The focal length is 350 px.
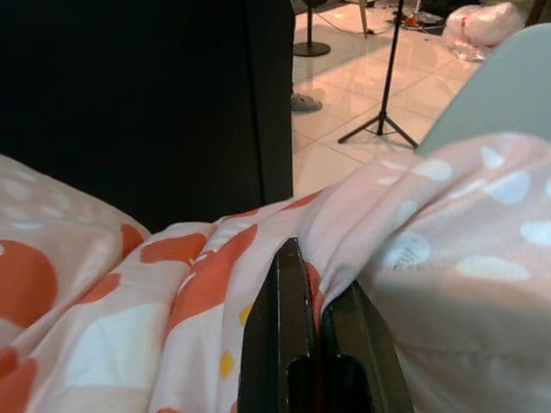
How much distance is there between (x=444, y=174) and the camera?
0.312ft

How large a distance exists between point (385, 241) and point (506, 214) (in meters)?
0.03

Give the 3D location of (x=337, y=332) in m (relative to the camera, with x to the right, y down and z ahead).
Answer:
(0.012, 0.025, 0.068)

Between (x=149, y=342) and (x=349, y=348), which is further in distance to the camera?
(x=149, y=342)

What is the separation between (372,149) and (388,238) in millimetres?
1328

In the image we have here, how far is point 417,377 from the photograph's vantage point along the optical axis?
99mm

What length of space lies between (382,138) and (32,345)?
1417 millimetres

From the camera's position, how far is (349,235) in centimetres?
8.2

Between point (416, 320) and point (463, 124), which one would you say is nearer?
point (416, 320)

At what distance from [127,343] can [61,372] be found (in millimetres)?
20

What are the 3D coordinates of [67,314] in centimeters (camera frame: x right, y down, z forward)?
(-7.4, 4.0, 12.5)

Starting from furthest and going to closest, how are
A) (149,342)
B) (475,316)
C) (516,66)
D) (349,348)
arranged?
(516,66), (149,342), (475,316), (349,348)

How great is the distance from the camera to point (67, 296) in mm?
146

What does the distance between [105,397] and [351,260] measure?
85mm

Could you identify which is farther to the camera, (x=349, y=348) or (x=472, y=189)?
(x=472, y=189)

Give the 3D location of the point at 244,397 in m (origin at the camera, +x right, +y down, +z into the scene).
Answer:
(-0.006, 0.035, 0.063)

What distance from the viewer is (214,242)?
0.17 m

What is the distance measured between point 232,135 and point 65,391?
834mm

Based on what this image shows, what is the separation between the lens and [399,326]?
3.83 inches

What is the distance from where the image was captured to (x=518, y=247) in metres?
0.09

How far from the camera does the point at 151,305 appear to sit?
0.422 ft

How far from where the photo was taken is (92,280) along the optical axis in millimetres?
158

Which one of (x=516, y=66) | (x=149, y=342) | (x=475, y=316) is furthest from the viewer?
(x=516, y=66)
